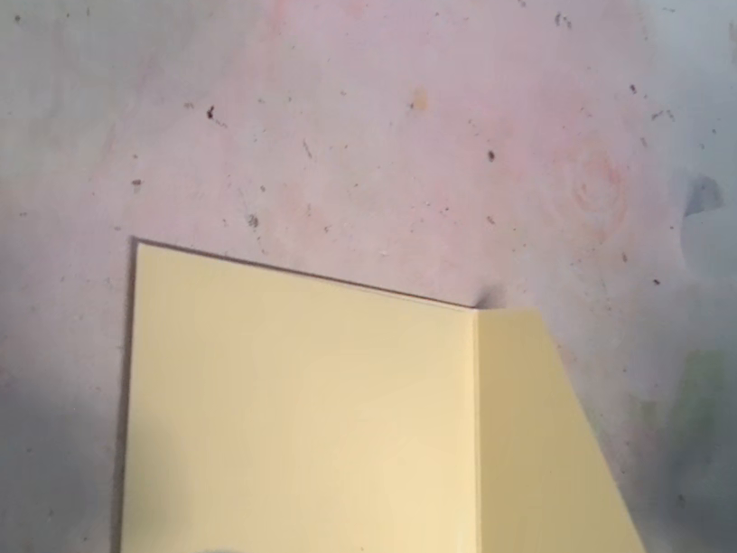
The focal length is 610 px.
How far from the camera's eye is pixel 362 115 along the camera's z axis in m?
0.183

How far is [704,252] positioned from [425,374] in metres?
0.156

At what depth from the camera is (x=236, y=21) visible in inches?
6.24

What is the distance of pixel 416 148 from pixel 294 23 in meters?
0.050

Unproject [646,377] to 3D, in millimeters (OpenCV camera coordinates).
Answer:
(97, 37, 259)

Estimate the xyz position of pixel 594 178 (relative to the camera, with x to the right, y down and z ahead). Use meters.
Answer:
(0.077, -0.031, 0.257)

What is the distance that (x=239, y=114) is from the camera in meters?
0.154

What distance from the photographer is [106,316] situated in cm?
12.1

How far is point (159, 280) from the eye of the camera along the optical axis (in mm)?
131

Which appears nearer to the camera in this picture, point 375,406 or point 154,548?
point 154,548

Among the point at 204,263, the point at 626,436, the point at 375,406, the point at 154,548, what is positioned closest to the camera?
the point at 154,548

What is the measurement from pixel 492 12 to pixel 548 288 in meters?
0.089

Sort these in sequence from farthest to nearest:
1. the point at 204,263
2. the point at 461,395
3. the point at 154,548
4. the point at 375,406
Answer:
the point at 461,395
the point at 375,406
the point at 204,263
the point at 154,548

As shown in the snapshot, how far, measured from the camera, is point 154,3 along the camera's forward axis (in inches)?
5.63

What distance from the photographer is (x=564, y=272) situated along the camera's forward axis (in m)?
0.236

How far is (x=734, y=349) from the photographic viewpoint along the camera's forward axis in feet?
1.015

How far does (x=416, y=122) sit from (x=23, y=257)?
0.125 meters

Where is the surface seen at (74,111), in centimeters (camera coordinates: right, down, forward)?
(-6.4, -3.4, 12.4)

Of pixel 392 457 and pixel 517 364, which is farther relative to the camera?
pixel 517 364

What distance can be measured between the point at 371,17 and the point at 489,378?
10.5 cm

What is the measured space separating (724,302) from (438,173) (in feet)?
0.559

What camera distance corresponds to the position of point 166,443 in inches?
4.94

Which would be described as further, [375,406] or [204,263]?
[375,406]
